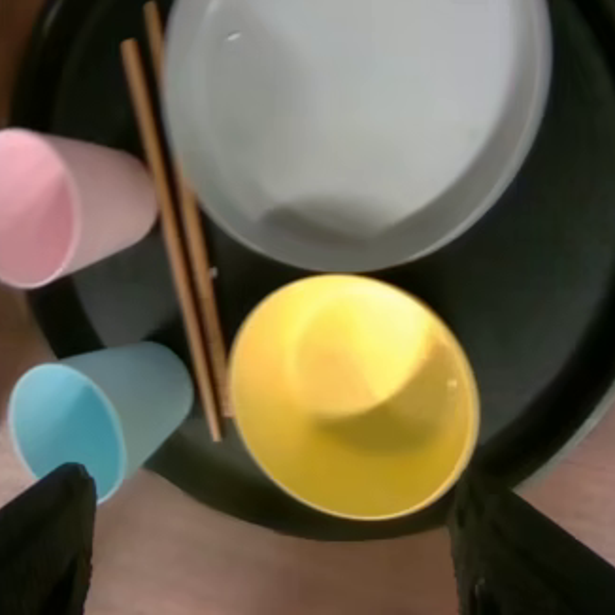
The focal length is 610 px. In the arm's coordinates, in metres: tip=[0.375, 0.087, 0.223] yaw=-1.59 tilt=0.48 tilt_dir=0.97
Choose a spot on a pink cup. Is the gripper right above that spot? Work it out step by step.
Pink cup: at (49, 199)
Spot straight below the gripper: (458, 273)
Offset right in the picture ≈ -0.211 m
Offset up in the picture ≈ 0.034 m
Picture right, in the arm's axes = (cos(yaw), sin(yaw)) = (cos(-1.59), sin(-1.59)) = (-0.019, -1.000)
Picture up, in the arm's axes = (-sin(yaw), cos(yaw)) = (1.000, -0.019)
Move = offset right × picture right + offset up × picture up = -0.211 × (-0.019, -1.000) + 0.034 × (1.000, -0.019) = (0.038, 0.210) m
New position = tip + move = (0.375, 0.087) + (0.038, 0.210) = (0.413, 0.297) m
Length of the move = √(0.038² + 0.210²) = 0.213 m
Lined up (within 0.02 m)? 0.213 ≥ 0.02, so no
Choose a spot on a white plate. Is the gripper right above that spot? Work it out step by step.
White plate: at (359, 55)
Spot straight below the gripper: (458, 273)
Offset right in the picture ≈ -0.051 m
Offset up in the picture ≈ 0.105 m
Picture right, in the arm's axes = (cos(yaw), sin(yaw)) = (cos(-1.59), sin(-1.59)) = (-0.019, -1.000)
Picture up, in the arm's axes = (-sin(yaw), cos(yaw)) = (1.000, -0.019)
Move = offset right × picture right + offset up × picture up = -0.051 × (-0.019, -1.000) + 0.105 × (1.000, -0.019) = (0.106, 0.049) m
New position = tip + move = (0.375, 0.087) + (0.106, 0.049) = (0.481, 0.136) m
Length of the move = √(0.106² + 0.049²) = 0.117 m
Lined up (within 0.02 m)? 0.117 ≥ 0.02, so no
